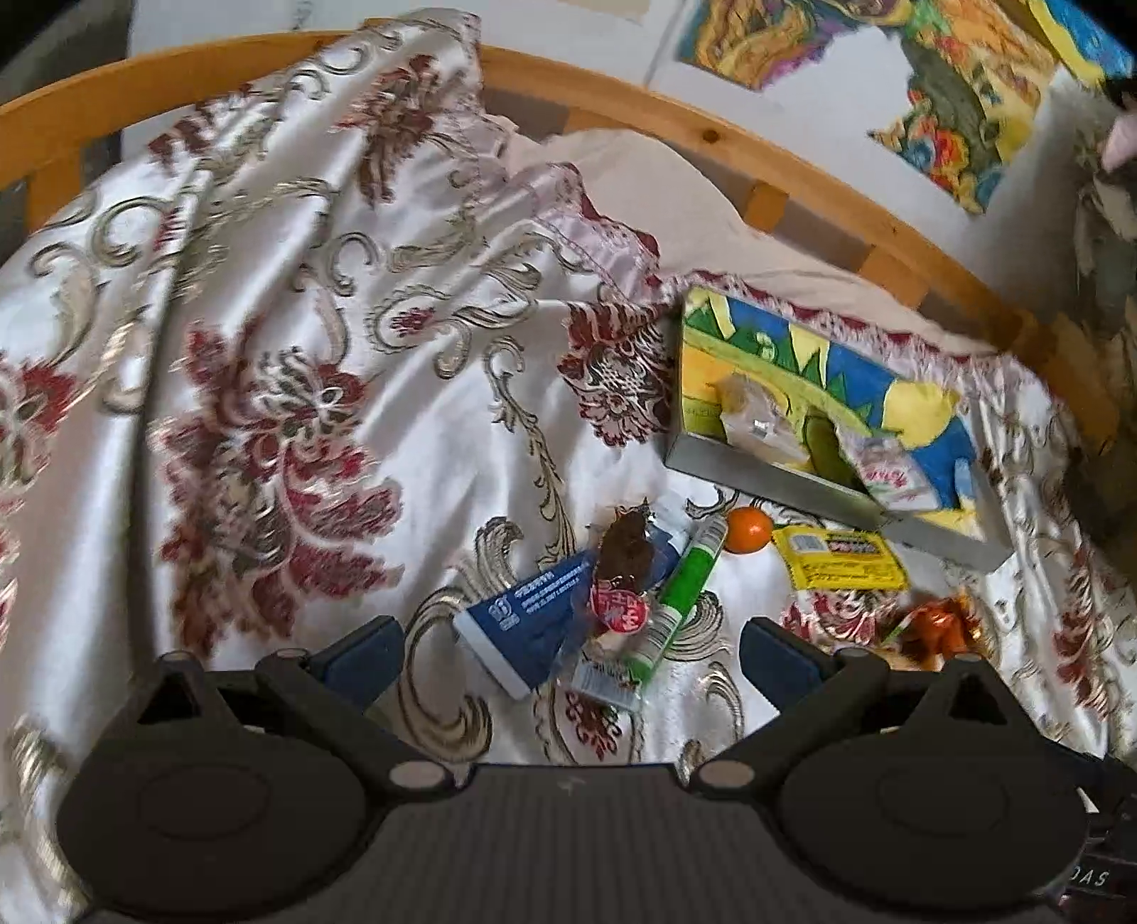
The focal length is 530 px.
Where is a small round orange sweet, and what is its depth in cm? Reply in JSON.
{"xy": [747, 527], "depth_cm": 31.4}
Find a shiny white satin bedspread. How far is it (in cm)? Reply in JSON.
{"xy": [321, 367], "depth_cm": 26.8}
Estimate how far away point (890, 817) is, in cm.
4.4
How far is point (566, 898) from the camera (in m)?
0.040
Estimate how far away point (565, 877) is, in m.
0.043
